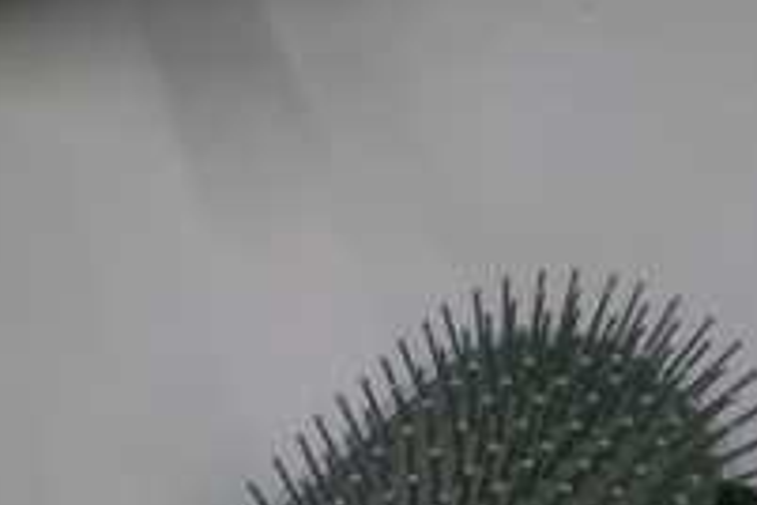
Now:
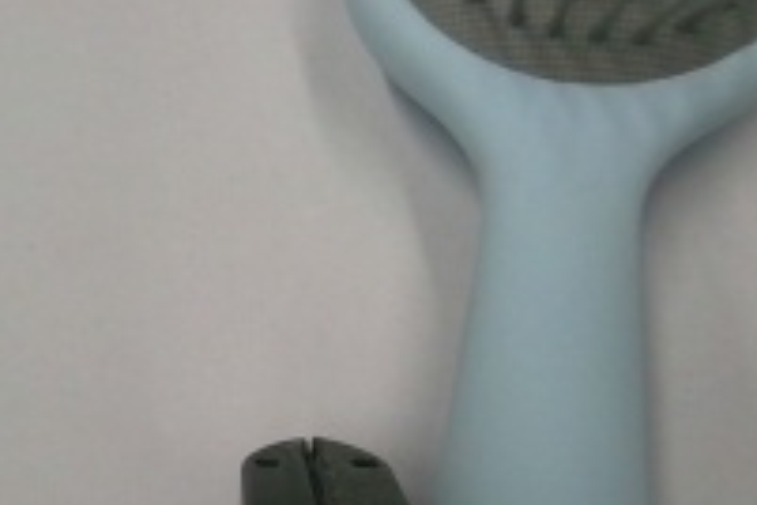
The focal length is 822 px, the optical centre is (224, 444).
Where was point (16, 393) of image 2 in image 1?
out of view
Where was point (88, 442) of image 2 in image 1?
out of view
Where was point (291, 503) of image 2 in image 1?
on the gripper
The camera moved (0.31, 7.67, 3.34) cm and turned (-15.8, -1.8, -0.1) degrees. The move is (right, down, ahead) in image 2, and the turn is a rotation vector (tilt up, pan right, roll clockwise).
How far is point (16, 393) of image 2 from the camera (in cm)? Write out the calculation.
Match in image 1: out of view, so can't triangulate
Depth ~ 13.1 cm
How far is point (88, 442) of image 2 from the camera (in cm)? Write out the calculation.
Match in image 1: out of view, so can't triangulate
Depth ~ 12.7 cm
